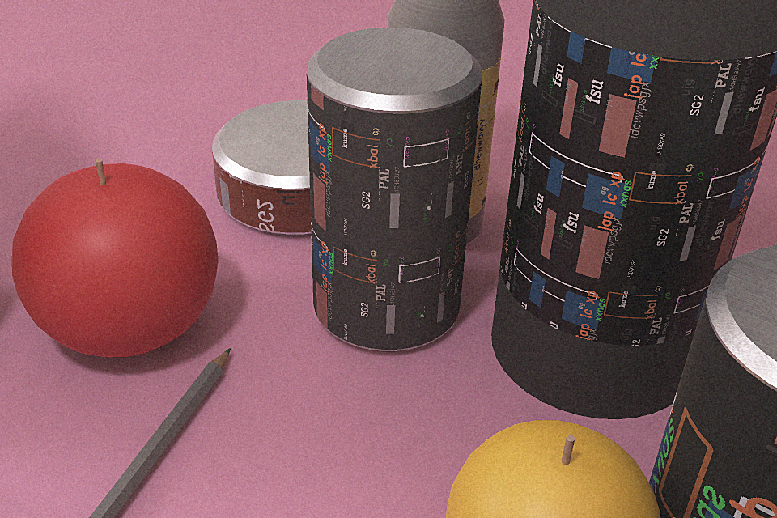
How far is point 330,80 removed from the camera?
0.332 meters

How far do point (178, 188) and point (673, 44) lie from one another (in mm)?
200

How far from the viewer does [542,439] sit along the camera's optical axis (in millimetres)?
281

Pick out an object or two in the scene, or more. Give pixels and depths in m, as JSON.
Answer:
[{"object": "can", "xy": [390, 183], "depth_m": 0.341}]

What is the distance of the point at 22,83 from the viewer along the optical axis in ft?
1.915

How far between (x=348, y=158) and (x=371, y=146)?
1.2cm

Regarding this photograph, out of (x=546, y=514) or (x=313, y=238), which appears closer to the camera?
(x=546, y=514)

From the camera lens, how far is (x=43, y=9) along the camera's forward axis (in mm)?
677

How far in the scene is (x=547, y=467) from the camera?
271 mm

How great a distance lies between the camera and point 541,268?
0.343 m

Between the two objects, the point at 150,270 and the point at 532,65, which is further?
the point at 150,270

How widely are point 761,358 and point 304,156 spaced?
10.50 inches

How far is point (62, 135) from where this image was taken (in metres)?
0.534

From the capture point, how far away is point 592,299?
13.23 inches

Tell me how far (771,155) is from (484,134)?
20.9cm

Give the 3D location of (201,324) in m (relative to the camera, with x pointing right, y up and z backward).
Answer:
(-0.082, -0.029, -0.408)

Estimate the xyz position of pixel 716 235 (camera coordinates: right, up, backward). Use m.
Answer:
(0.114, 0.008, -0.322)

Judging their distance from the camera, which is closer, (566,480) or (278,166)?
(566,480)
